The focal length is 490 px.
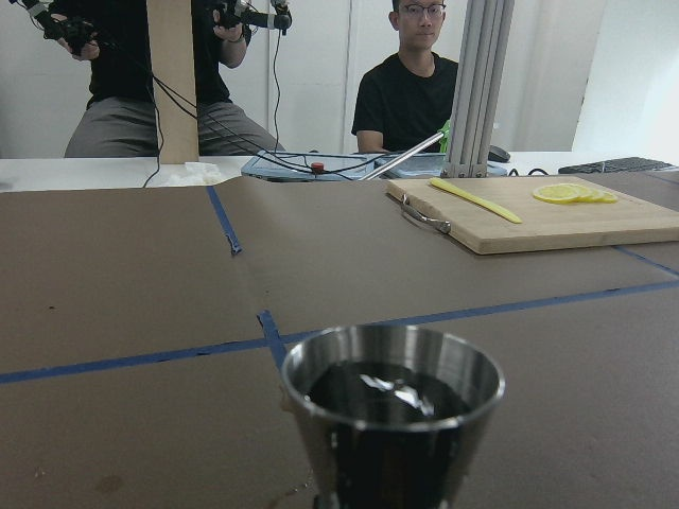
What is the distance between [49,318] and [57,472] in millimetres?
151

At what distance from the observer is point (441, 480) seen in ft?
0.52

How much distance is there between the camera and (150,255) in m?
0.45

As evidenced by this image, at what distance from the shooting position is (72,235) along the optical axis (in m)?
0.48

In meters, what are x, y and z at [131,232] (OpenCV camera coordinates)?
(-0.213, -0.025, 0.502)

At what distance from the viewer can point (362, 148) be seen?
1.81 metres

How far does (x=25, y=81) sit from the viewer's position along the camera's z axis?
2.10 m

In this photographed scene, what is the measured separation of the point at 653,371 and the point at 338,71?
8.261ft

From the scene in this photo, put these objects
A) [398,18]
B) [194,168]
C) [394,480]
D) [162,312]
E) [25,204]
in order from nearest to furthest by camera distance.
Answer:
[394,480] → [162,312] → [25,204] → [194,168] → [398,18]

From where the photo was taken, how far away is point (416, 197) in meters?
0.62

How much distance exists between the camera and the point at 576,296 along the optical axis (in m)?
0.42

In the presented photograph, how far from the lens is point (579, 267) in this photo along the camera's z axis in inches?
18.92

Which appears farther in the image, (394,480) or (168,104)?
(168,104)

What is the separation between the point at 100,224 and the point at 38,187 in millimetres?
582

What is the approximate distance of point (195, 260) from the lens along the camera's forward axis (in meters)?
0.45

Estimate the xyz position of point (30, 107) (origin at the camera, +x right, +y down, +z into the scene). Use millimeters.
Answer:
(-1346, -652, 2136)

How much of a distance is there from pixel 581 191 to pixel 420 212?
23.0 cm

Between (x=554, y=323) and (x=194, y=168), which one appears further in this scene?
(x=194, y=168)

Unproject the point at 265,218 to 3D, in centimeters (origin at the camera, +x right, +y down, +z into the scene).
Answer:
(-8.5, -4.4, 56.3)

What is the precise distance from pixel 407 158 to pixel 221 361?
3.185 ft

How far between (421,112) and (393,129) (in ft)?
0.40

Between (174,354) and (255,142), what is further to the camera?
(255,142)

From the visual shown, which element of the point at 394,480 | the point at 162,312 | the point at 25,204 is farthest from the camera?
the point at 25,204
